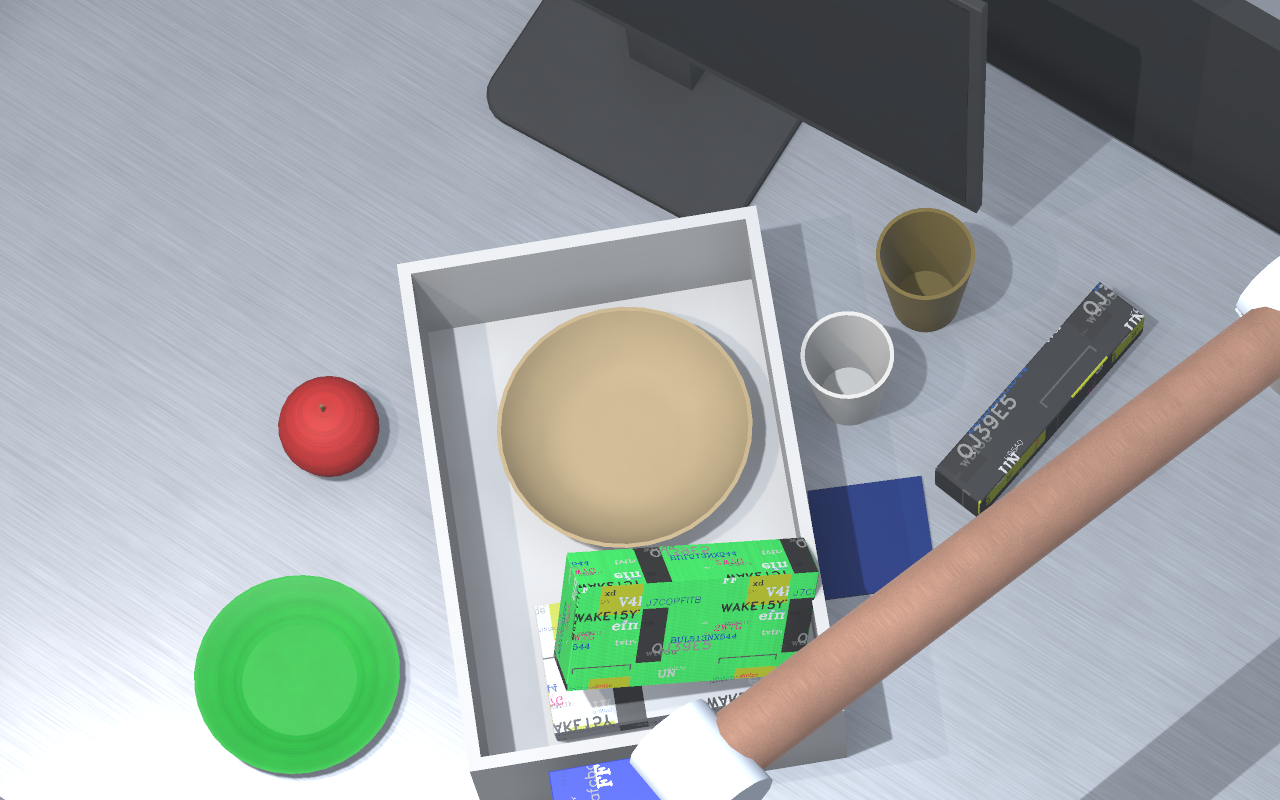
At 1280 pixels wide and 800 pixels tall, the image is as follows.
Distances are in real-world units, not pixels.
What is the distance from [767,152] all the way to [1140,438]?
0.72m

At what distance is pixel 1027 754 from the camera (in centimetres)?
319.0

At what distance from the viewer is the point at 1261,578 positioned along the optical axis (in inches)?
126.92

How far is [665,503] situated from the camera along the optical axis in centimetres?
325.9

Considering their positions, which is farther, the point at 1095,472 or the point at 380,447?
the point at 380,447

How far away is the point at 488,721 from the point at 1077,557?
1.440 feet

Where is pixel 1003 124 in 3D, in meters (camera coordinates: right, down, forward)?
(0.271, -0.205, 3.357)

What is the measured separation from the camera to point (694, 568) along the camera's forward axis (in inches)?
121.49

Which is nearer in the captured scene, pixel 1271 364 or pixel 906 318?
pixel 1271 364

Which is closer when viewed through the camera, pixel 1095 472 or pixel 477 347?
pixel 1095 472

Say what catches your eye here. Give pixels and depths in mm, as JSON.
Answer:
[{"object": "bowl", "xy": [624, 427], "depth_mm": 3285}]

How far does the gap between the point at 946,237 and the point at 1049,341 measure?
0.11 meters

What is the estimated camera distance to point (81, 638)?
3.26m

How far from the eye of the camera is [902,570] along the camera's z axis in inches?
127.54

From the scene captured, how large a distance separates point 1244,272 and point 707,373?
402mm

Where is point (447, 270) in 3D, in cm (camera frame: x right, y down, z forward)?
(-13.8, -9.3, 321.9)

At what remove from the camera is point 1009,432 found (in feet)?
10.62

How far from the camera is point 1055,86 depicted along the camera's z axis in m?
3.39
